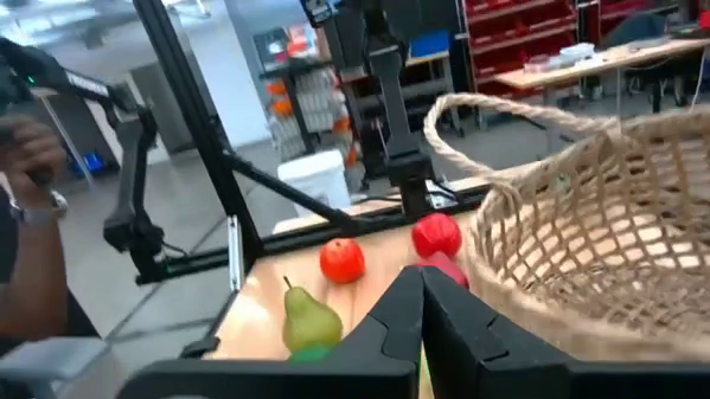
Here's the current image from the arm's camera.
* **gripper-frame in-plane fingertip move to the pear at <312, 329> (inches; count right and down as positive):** [-3.7, 9.3]
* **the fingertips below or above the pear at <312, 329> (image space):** above
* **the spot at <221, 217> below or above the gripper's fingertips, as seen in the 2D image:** above
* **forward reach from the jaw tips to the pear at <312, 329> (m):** 0.288
